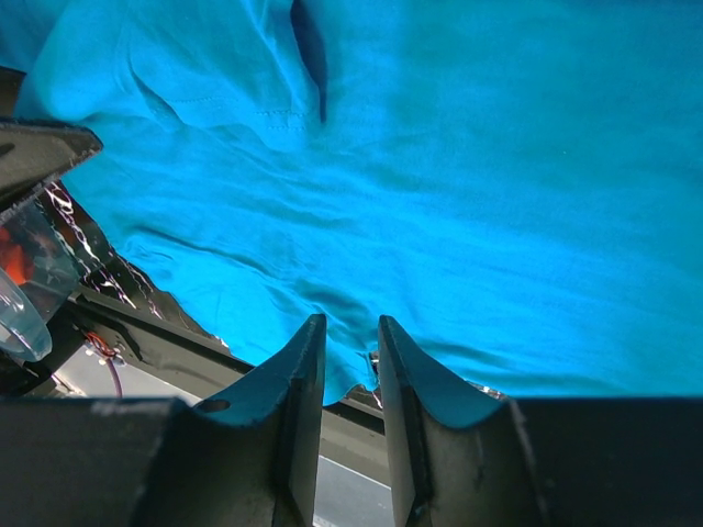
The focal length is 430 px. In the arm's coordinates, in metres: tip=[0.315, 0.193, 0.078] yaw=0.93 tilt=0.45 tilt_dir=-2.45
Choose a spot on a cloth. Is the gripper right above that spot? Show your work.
Cloth: pixel (475, 170)
Spot straight below the gripper: (415, 215)
Offset right in the image ~ 0.022 m
Offset up in the image ~ 0.029 m
Image right, in the arm's axes = (cos(yaw), sin(yaw)) = (cos(0.93), sin(0.93)) = (0.598, 0.802)
Image up, in the arm's axes = (-sin(yaw), cos(yaw)) = (-0.802, 0.598)
Move = offset right * image right + offset up * image up = 0.022 * (0.598, 0.802) + 0.029 * (-0.802, 0.598) = (-0.010, 0.035) m
Goal = tip + move = (0.315, 0.193) + (-0.010, 0.035) = (0.305, 0.228) m
Distance to move = sqrt((-0.010)**2 + 0.035**2) = 0.036 m
Lined up (within 0.02 m)? 0.036 >= 0.02, so no
